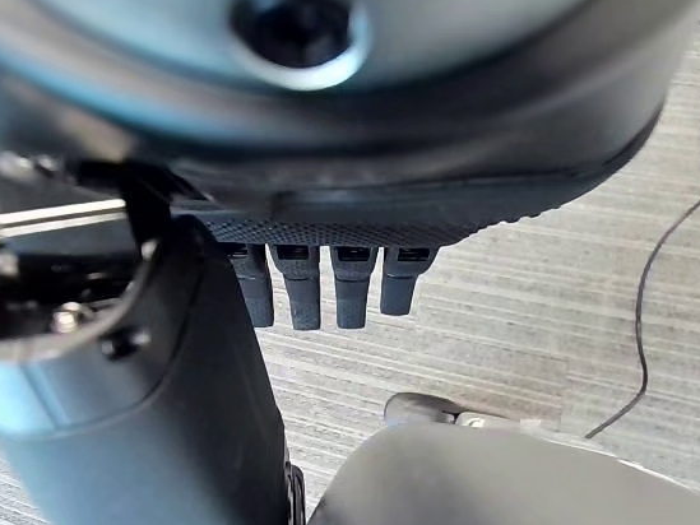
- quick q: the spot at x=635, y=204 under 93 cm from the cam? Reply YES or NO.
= YES
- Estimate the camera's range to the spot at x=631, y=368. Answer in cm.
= 54.5
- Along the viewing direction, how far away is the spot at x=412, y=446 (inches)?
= 5.1
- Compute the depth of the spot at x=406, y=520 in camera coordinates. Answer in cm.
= 10.3
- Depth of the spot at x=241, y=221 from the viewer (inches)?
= 2.8
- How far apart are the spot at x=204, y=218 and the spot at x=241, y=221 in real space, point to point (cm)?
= 0.7
